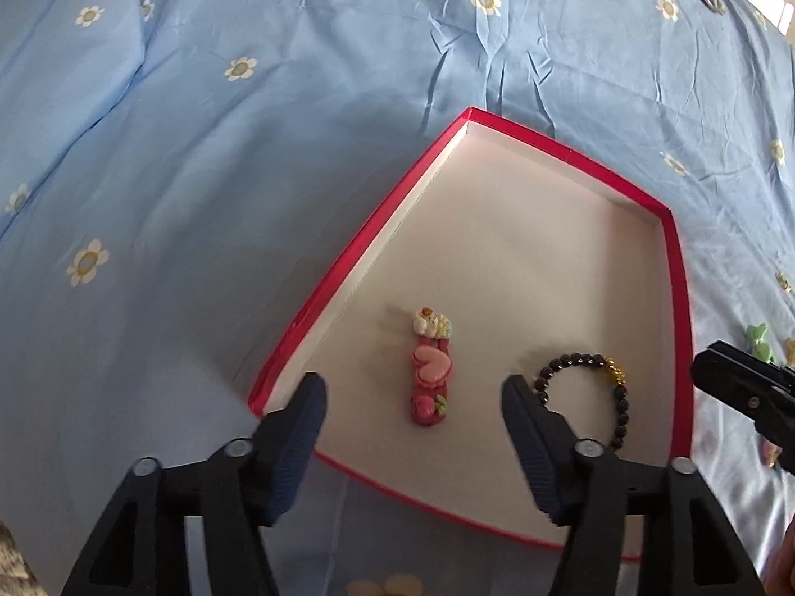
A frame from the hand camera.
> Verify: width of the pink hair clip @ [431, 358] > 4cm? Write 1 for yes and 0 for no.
0
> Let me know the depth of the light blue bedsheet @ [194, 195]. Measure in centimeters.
The depth is 22.9cm.
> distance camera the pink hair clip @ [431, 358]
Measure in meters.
I'd estimate 0.157m.
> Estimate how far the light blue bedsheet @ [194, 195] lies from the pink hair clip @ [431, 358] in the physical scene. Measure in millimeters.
~225mm
